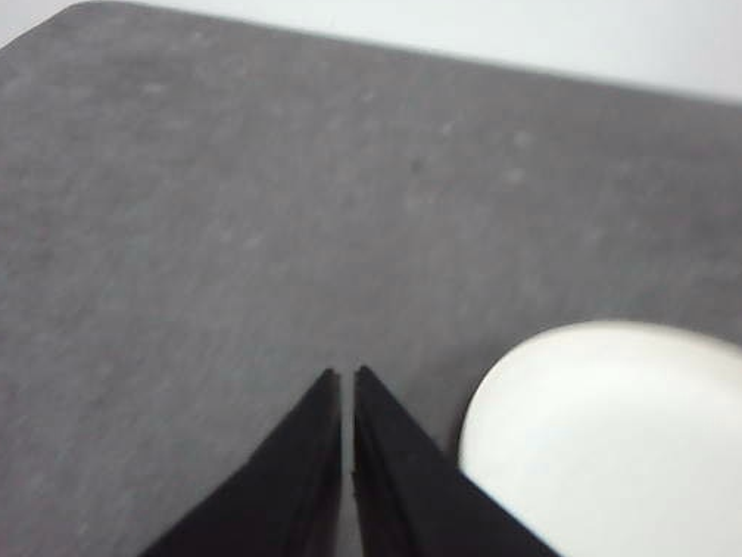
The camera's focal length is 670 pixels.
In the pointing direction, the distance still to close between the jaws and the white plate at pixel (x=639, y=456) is 5.1 in.
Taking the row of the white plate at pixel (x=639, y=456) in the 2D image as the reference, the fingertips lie above it.
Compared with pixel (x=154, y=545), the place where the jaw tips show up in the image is higher.
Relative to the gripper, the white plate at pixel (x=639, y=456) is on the right.
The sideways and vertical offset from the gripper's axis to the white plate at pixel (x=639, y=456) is 4.8 in right and 4.8 in down.
